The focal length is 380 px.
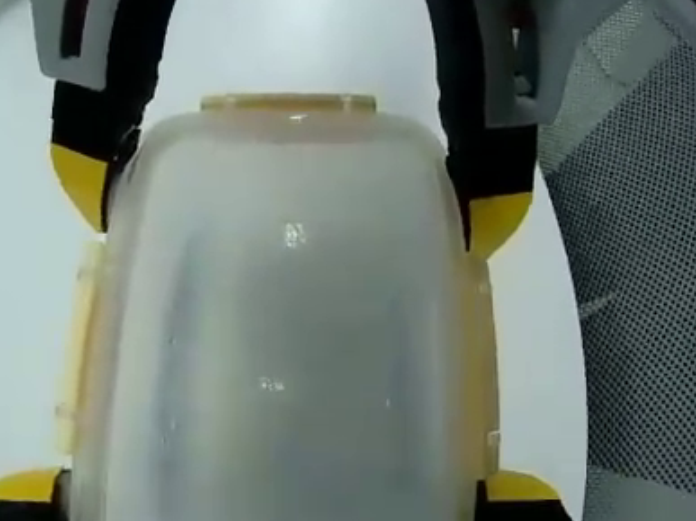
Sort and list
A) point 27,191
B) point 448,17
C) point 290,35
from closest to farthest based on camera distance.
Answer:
point 448,17
point 27,191
point 290,35

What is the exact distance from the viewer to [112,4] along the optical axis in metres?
0.060

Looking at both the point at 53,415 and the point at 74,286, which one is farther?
the point at 74,286

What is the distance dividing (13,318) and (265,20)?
286 millimetres

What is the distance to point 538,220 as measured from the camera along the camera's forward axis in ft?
0.674

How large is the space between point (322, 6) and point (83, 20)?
281 millimetres

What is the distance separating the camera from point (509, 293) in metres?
0.183

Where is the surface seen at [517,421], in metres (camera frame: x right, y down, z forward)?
(0.083, 0.072, 0.156)

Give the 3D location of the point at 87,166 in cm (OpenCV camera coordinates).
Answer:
(-7.9, -3.2, 9.6)

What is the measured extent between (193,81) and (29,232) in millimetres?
148

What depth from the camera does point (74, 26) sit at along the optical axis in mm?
62

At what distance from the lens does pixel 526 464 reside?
0.148 meters

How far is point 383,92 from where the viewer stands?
0.235 metres

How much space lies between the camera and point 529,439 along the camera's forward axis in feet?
0.502

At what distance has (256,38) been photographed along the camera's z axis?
0.254 m

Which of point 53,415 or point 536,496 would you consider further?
point 53,415

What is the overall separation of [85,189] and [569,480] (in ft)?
0.804

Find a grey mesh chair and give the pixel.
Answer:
(695, 309)
